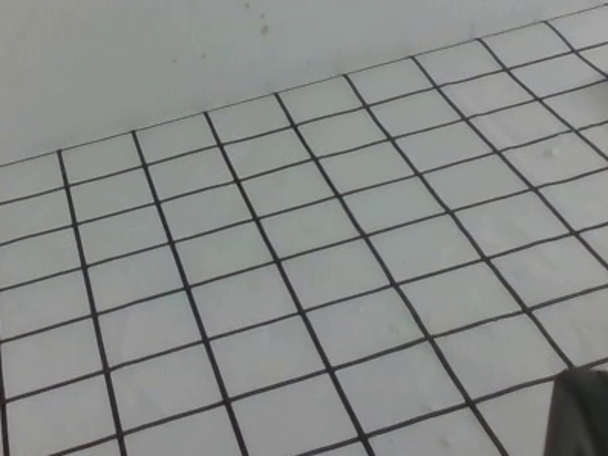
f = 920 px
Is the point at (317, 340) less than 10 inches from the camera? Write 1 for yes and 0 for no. 0
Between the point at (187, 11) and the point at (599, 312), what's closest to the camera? I'd say the point at (599, 312).
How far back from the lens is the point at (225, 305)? The depth is 18.7 inches.
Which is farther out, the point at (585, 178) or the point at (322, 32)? That's the point at (322, 32).
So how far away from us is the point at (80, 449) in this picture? About 16.2 inches from the camera.
